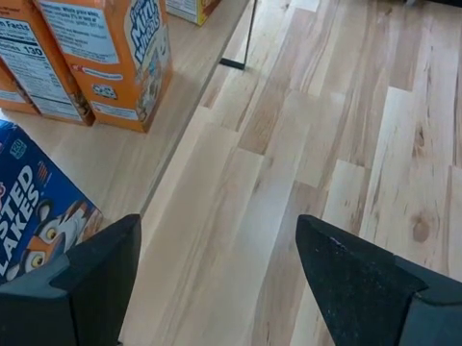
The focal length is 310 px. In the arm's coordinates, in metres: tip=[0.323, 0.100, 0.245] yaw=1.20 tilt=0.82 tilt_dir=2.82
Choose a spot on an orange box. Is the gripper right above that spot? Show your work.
Orange box: pixel (110, 33)
Spot straight below the gripper: (217, 300)
Gap right in the picture ≈ -0.054 m
Gap up in the picture ≈ 0.107 m
Picture right, in the arm's axes = (cos(yaw), sin(yaw)) = (cos(1.20), sin(1.20)) = (0.362, 0.932)
Picture up, in the arm's axes = (-sin(yaw), cos(yaw)) = (-0.932, 0.362)
Move = gap right × picture right + gap up × picture up = -0.054 × (0.362, 0.932) + 0.107 × (-0.932, 0.362) = (-0.119, -0.012) m
Goal = tip + move = (0.323, 0.100) + (-0.119, -0.012) = (0.204, 0.088) m
Distance to move = √((-0.119)² + (-0.012)²) = 0.120 m
Lined up (within 0.02 m)? 0.120 ≥ 0.02, so no
